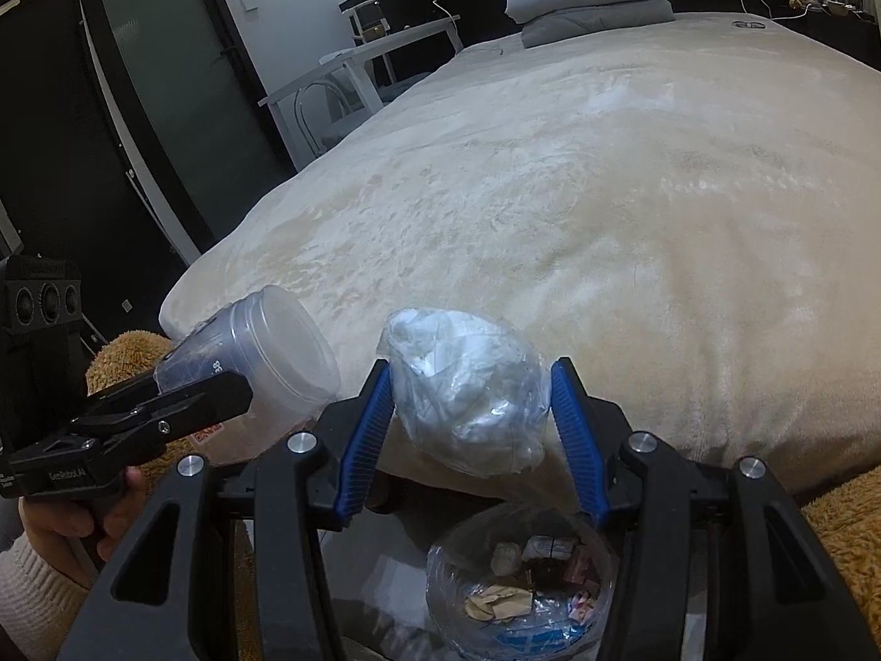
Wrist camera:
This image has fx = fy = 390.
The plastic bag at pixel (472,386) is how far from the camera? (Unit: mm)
97 mm

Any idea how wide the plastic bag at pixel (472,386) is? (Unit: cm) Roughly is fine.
5 cm

